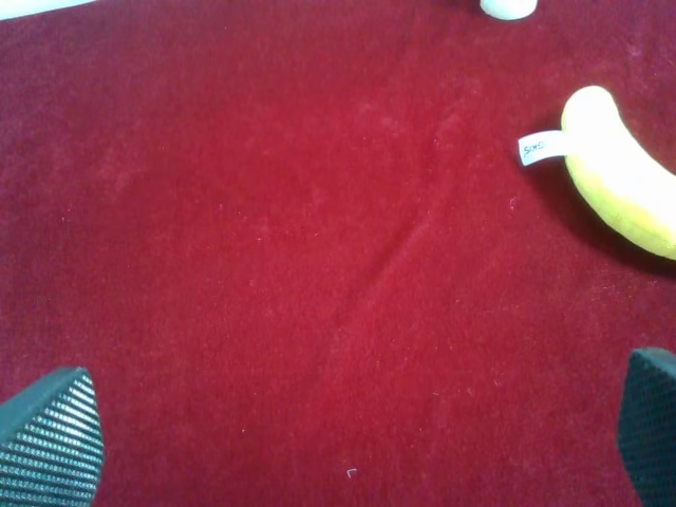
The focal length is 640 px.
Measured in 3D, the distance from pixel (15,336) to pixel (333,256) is 20.6cm.
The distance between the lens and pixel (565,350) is 39.4cm.
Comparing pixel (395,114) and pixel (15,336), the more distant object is pixel (395,114).
